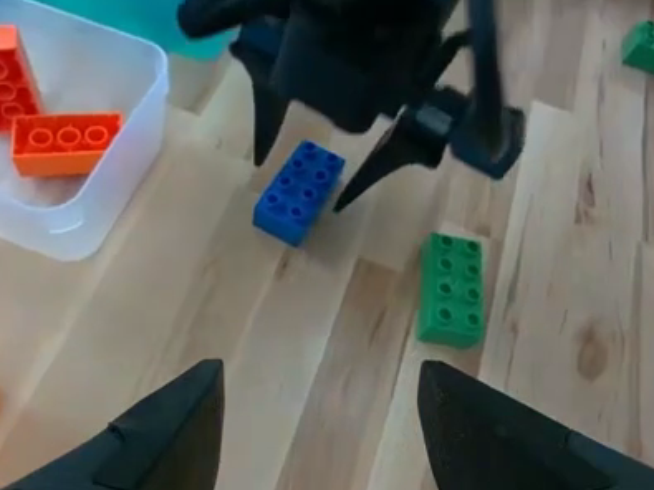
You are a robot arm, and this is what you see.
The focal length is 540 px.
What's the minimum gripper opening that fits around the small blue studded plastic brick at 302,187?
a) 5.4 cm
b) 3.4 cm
b)
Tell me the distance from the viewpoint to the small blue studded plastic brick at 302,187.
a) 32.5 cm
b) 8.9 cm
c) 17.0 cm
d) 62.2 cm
a)
